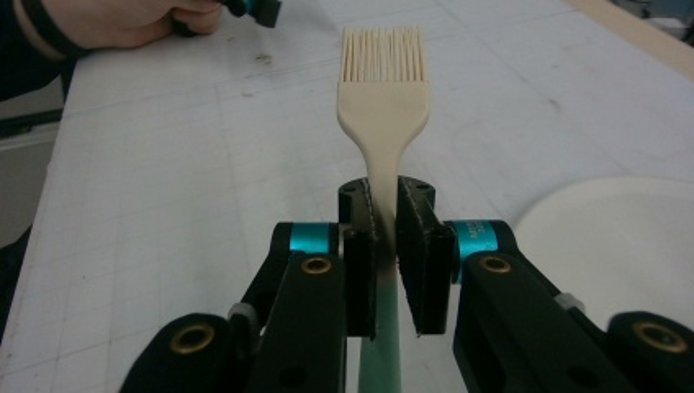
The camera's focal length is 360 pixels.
checking depth order, the point at (403, 36) or the point at (441, 82) nearer the camera? Answer: point at (403, 36)
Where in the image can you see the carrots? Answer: no carrots in this image
